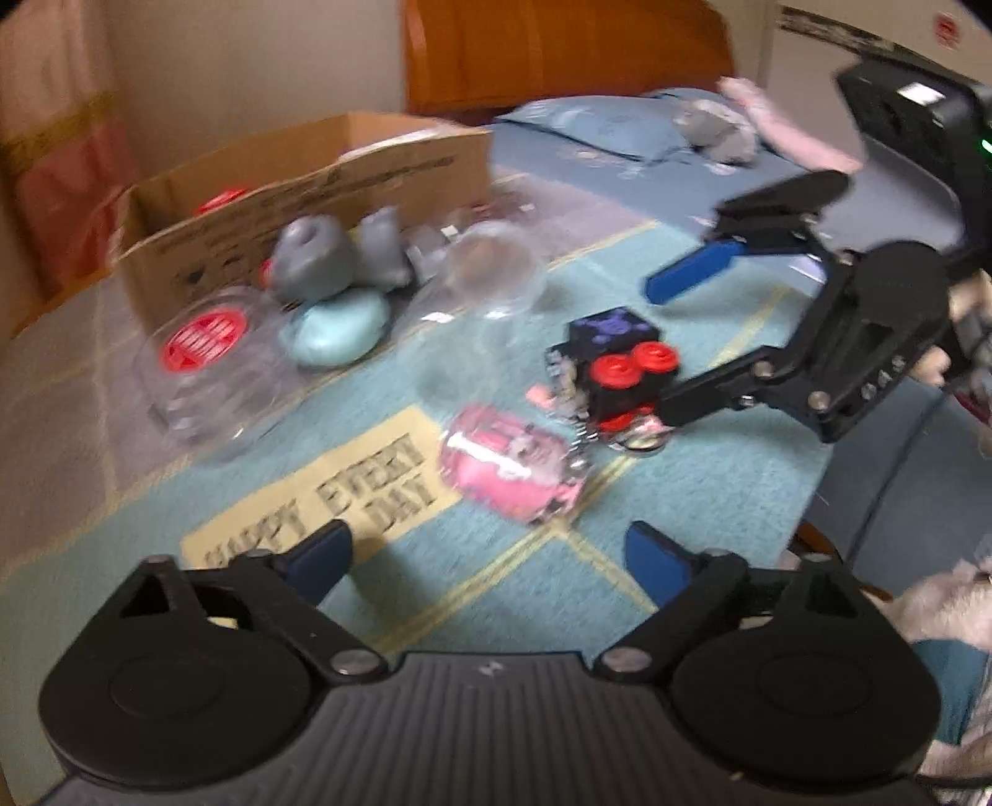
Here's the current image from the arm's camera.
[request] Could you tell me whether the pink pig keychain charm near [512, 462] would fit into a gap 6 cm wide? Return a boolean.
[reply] true
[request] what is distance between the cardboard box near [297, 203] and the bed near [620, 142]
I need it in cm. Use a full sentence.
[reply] As the crow flies, the cardboard box near [297, 203] to the bed near [620, 142] is 88.6 cm.
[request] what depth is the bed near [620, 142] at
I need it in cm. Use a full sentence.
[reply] The camera is separated from the bed near [620, 142] by 85.5 cm.
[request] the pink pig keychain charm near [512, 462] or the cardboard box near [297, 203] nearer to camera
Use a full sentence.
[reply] Checking the pink pig keychain charm near [512, 462] against the cardboard box near [297, 203], the one with less depth is the pink pig keychain charm.
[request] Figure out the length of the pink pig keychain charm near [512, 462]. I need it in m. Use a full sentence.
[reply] Along its longest axis, the pink pig keychain charm near [512, 462] measures 0.051 m.
